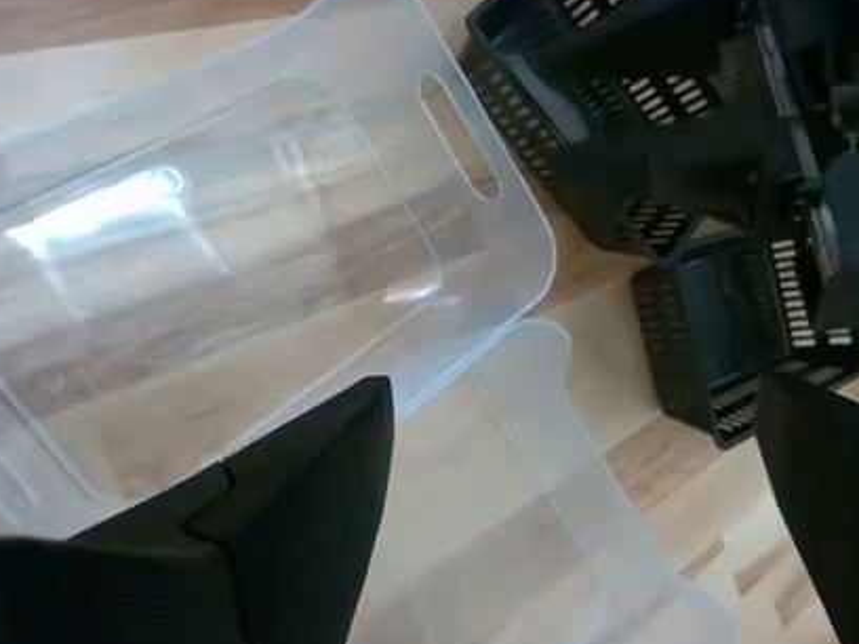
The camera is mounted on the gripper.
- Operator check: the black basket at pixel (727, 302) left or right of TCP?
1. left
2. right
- 2.
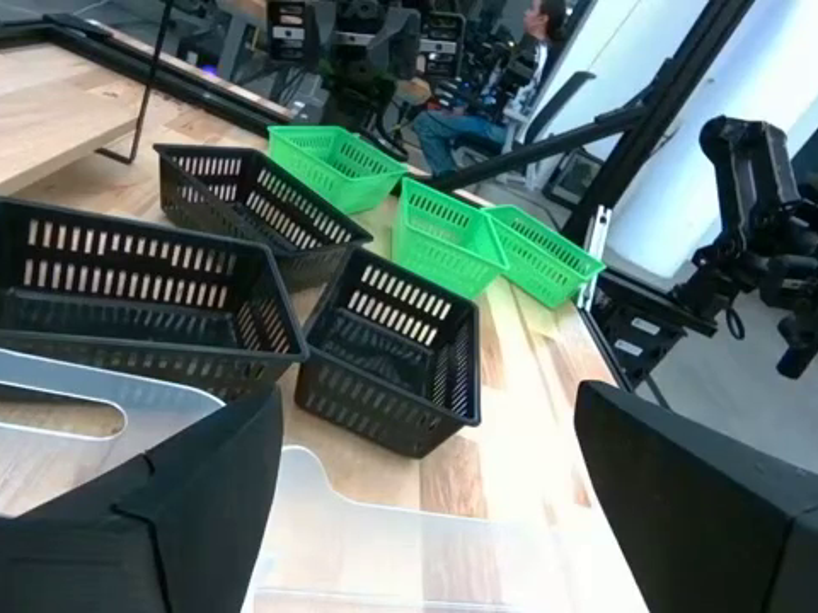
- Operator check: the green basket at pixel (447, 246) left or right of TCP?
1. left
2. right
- 2.
